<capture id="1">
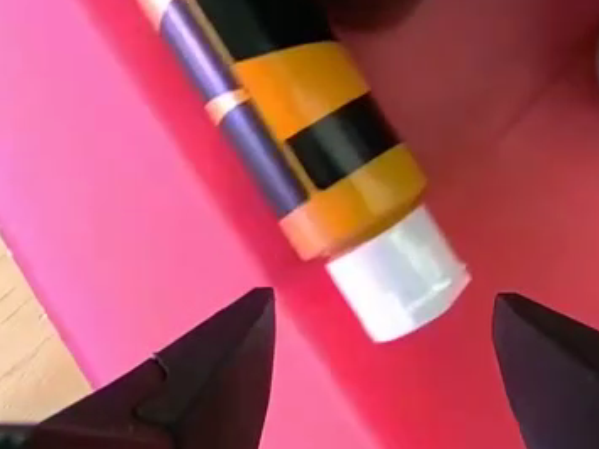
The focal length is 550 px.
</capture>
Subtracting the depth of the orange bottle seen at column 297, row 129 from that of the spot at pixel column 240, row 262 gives 35 mm.
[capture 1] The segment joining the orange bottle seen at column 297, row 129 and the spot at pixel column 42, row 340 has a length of 97 mm.
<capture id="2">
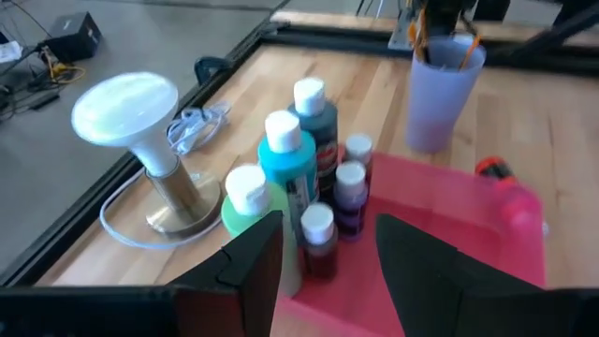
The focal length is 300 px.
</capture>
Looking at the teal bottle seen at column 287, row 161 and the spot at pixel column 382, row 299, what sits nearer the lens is the teal bottle seen at column 287, row 161.
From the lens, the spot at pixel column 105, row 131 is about 250 mm away.
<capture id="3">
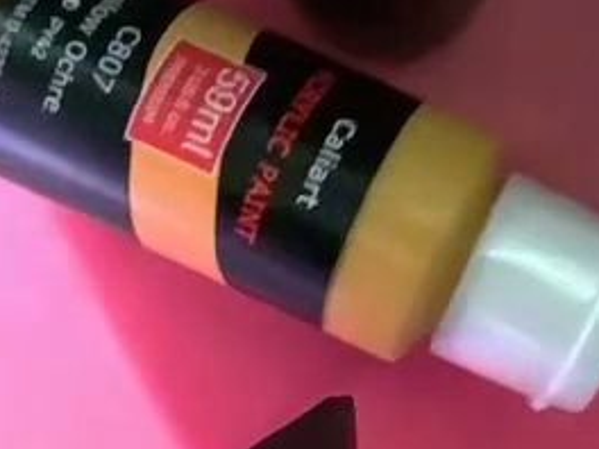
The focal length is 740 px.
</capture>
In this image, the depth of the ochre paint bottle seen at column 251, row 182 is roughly 87 mm.
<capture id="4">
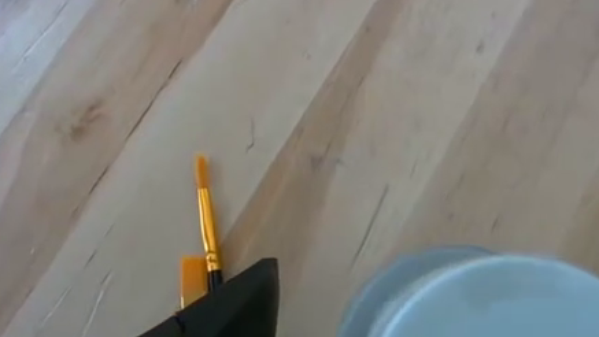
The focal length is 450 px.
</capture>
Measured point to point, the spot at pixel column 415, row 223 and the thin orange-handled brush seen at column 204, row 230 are 64 mm apart.
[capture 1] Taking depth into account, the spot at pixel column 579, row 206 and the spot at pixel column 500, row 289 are 29 mm apart.
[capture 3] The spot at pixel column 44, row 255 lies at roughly 128 mm from the camera.
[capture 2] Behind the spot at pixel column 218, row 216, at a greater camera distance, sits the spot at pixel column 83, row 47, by 2238 mm.
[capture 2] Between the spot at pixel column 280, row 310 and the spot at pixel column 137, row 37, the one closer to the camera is the spot at pixel column 280, row 310.
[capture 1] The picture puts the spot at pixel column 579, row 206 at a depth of 135 mm.
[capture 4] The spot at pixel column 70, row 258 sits 143 mm from the camera.
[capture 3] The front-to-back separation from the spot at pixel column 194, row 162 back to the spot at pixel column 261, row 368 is 30 mm.
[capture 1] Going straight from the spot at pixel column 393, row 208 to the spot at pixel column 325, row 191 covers 15 mm.
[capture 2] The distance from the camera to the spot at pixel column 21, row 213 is 1571 mm.
